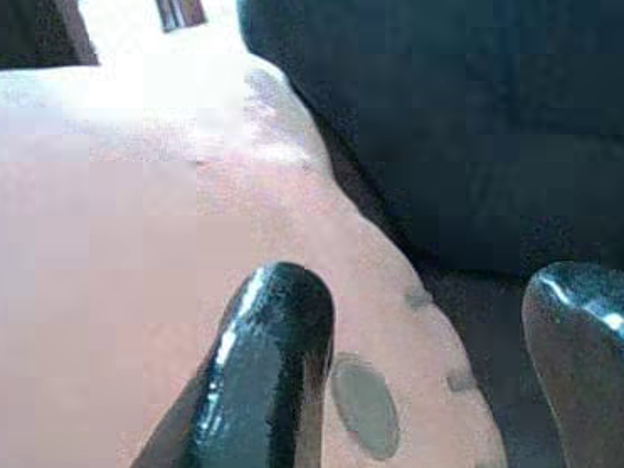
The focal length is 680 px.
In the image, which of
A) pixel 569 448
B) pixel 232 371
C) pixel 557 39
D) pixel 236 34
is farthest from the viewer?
pixel 236 34

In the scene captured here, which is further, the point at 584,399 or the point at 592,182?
the point at 592,182

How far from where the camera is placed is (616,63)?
40.6 cm

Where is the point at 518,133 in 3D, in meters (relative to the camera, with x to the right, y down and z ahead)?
(0.139, -0.067, 0.451)

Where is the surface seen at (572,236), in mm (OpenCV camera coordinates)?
(175, 1, 444)

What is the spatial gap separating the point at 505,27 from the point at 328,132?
157 mm

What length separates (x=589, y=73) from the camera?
1.365 ft

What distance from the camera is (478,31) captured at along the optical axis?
44.9cm

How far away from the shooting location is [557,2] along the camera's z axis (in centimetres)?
41.8

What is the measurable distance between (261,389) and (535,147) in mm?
417

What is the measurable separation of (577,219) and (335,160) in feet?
0.613

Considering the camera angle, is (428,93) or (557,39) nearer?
(557,39)

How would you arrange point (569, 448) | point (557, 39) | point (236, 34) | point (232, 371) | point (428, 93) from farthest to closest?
point (236, 34), point (428, 93), point (557, 39), point (569, 448), point (232, 371)

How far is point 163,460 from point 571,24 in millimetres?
421

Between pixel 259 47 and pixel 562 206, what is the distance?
272 millimetres

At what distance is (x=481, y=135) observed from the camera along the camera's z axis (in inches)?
18.32

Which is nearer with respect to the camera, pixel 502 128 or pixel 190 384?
pixel 190 384

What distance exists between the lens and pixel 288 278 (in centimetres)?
9.2

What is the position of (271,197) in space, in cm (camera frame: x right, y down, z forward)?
(-1.9, -1.7, 32.3)

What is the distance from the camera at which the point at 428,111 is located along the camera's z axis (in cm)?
48.3

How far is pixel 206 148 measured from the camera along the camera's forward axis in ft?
1.071

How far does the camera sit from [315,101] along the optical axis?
21.06 inches
